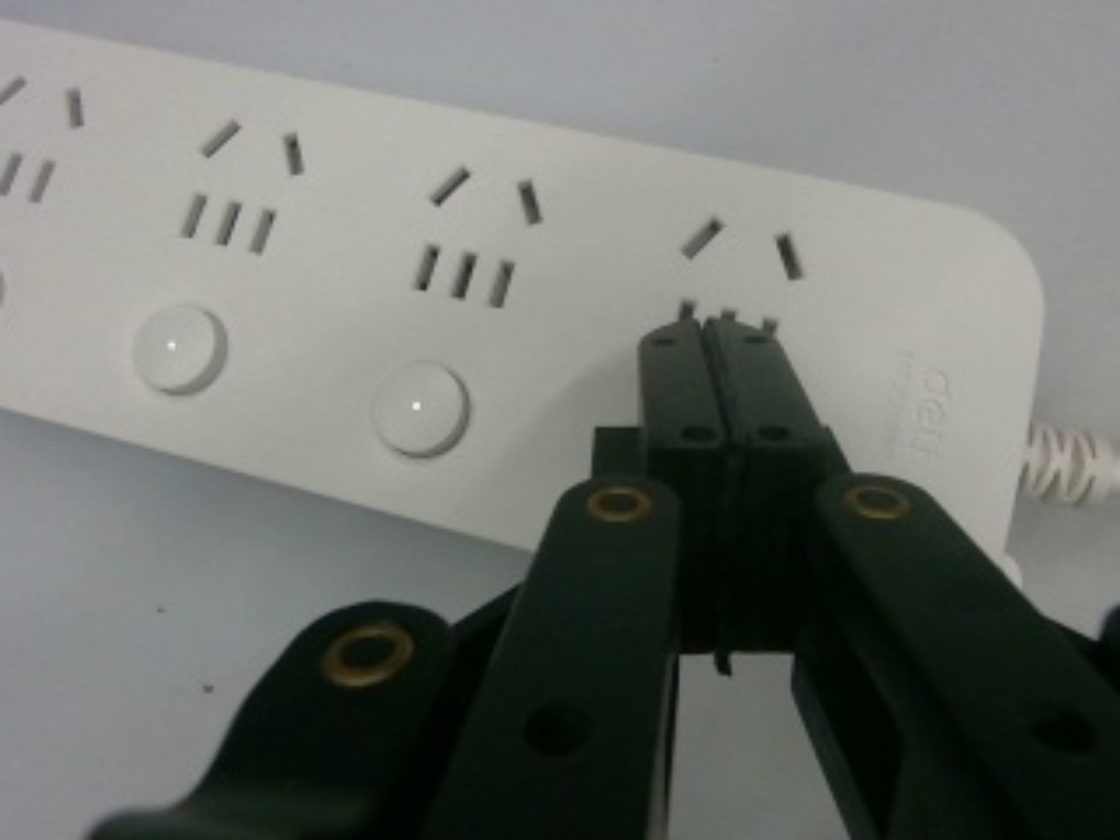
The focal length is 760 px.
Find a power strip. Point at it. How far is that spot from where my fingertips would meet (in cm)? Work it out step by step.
Where the fingertips would meet: at (715, 434), depth ≈ 11.2 cm
Power strip: at (316, 285), depth ≈ 12.7 cm
Forward = object depth - fingertip depth = 12.7 - 11.2 = 1.5 cm
Right of the fingertips ≈ -6.6 cm
Down from the fingertips ≈ -2.5 cm
Straight-line distance = √(forward² + right² + down²) = √(1.5² + (-6.6)² + (-2.5)²) = 7.2 cm
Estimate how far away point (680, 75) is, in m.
0.17
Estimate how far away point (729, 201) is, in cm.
12.4
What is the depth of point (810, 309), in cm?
11.9
